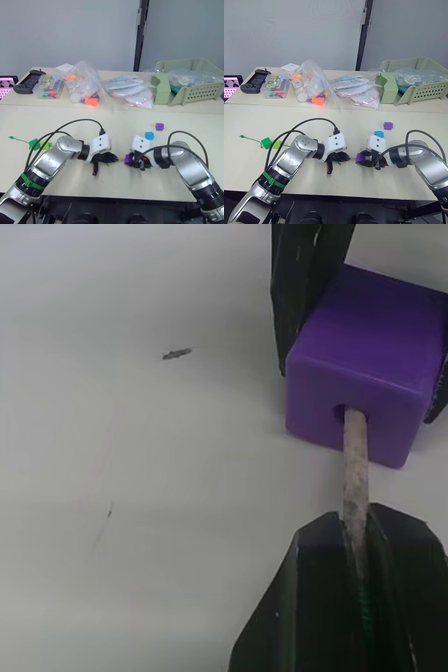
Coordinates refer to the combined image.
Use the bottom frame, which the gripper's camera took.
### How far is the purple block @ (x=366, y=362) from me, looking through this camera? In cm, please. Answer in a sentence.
The depth of the purple block @ (x=366, y=362) is 10.6 centimetres.

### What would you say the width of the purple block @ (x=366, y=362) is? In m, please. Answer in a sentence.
The breadth of the purple block @ (x=366, y=362) is about 0.029 metres.

